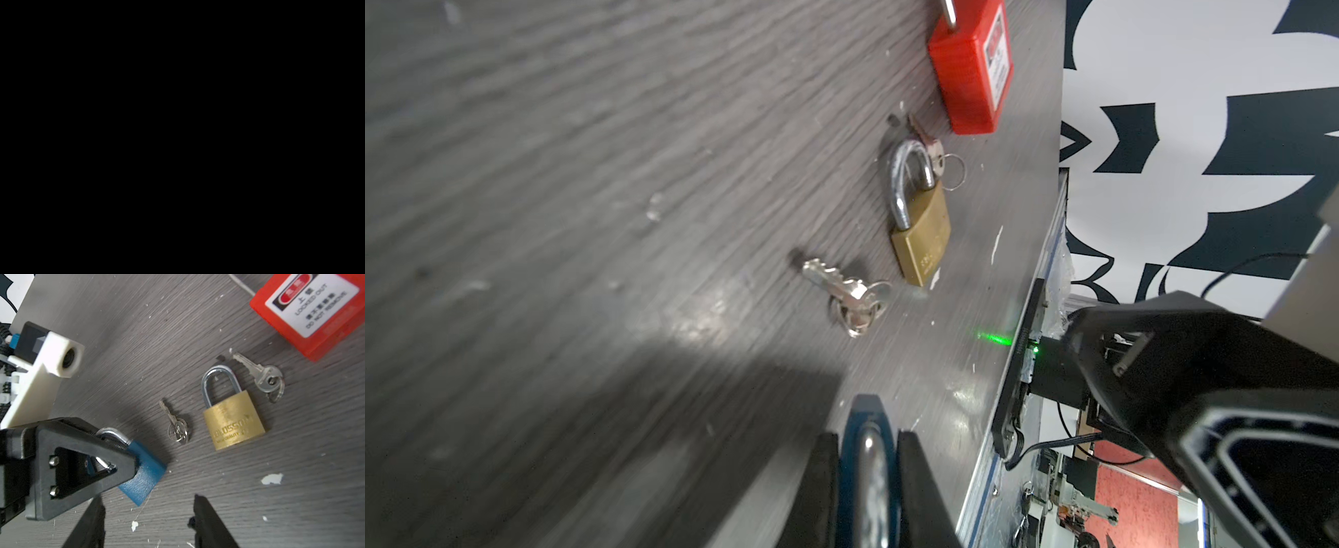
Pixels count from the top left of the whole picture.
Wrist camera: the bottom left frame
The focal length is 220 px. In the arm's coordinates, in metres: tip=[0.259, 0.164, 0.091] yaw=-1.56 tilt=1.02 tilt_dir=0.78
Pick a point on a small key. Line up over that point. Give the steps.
Small key: at (173, 420)
Spot straight below the gripper: (147, 507)
Offset right in the image ≈ -0.053 m, ignoring height (the point only appears right of the landing spot because of the viewpoint)
Offset up in the image ≈ 0.037 m
Image right, in the arm's axes = (cos(yaw), sin(yaw)) = (cos(-1.56), sin(-1.56)) = (0.011, -1.000)
Image up, in the arm's axes = (-sin(yaw), cos(yaw)) = (1.000, 0.011)
Move = offset right × image right + offset up × image up = -0.053 × (0.011, -1.000) + 0.037 × (1.000, 0.011) = (0.036, 0.053) m
Goal = tip + move = (0.259, 0.164) + (0.036, 0.053) = (0.295, 0.217) m
Distance to move = √(0.036² + 0.053²) = 0.064 m
Lined up before moving (within 0.02 m)? 0.064 ≥ 0.02, so no
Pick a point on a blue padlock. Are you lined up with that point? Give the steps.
Blue padlock: at (145, 472)
Spot straight below the gripper: (147, 507)
Offset right in the image ≈ -0.063 m
Offset up in the image ≈ 0.000 m
Image right, in the arm's axes = (cos(yaw), sin(yaw)) = (cos(-1.56), sin(-1.56)) = (0.011, -1.000)
Image up, in the arm's axes = (-sin(yaw), cos(yaw)) = (1.000, 0.011)
Move = offset right × image right + offset up × image up = -0.063 × (0.011, -1.000) + 0.000 × (1.000, 0.011) = (-0.001, 0.063) m
Goal = tip + move = (0.259, 0.164) + (-0.001, 0.063) = (0.258, 0.227) m
Distance to move = √((-0.001)² + 0.063²) = 0.063 m
Lined up (within 0.02 m)? 0.063 ≥ 0.02, so no
